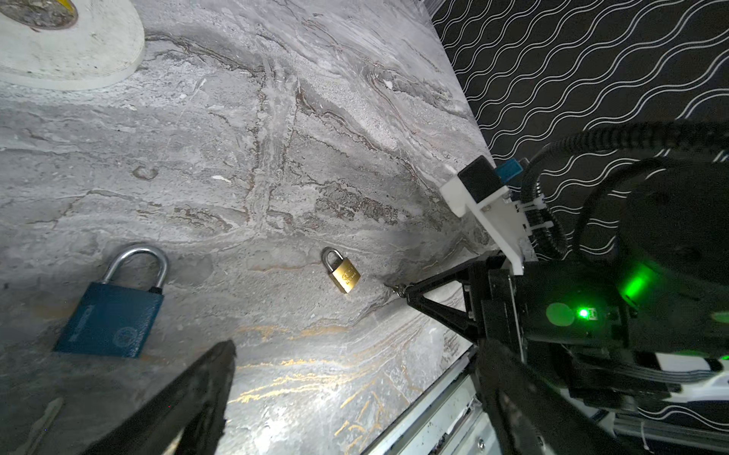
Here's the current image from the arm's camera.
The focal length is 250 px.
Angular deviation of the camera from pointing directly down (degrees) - 42 degrees
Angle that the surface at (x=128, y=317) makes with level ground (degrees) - 1 degree
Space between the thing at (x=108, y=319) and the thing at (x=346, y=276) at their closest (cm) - 12 cm
